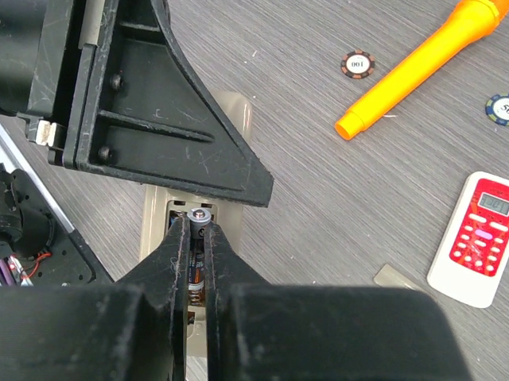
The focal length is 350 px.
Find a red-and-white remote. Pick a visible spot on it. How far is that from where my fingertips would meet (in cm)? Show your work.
Where the fingertips would meet: at (197, 230), depth: about 14.9 cm
Red-and-white remote: at (482, 229), depth: about 33.7 cm
Ahead = object depth - fingertip depth = 33.7 - 14.9 = 18.8 cm
Right of the fingertips: about 27.8 cm
Down from the fingertips: about 2.1 cm
Straight-line distance = sqrt(ahead^2 + right^2 + down^2) = sqrt(18.8^2 + 27.8^2 + 2.1^2) = 33.6 cm
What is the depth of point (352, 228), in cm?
37.7
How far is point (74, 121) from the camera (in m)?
0.133
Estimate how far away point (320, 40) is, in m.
0.453
